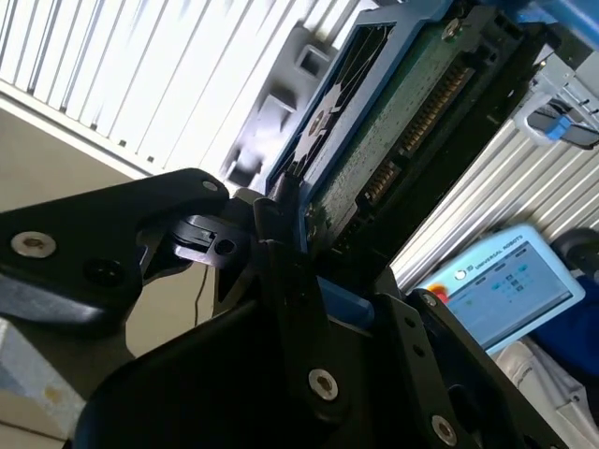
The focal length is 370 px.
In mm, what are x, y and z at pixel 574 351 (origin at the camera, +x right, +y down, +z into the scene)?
(683, 319, 906)

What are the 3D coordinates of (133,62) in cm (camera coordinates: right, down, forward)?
(-20.1, -19.6, 44.9)

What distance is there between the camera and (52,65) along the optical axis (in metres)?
0.452

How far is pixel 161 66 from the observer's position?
17.78 inches

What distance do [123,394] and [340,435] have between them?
0.124ft

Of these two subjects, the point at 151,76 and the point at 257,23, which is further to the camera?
the point at 151,76

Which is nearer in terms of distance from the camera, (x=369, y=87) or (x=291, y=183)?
(x=369, y=87)

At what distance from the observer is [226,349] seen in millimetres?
73

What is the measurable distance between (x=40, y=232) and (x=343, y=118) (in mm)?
103

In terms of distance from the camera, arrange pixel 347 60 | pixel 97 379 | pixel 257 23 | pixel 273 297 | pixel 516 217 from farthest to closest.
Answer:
pixel 516 217
pixel 257 23
pixel 347 60
pixel 273 297
pixel 97 379

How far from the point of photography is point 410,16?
0.121 metres

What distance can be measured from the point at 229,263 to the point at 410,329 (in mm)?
55

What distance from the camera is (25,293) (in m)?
0.061

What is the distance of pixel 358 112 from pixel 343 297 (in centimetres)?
6.3

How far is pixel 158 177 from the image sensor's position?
103mm

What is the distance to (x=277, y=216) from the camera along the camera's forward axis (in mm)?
121

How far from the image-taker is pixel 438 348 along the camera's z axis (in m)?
0.110
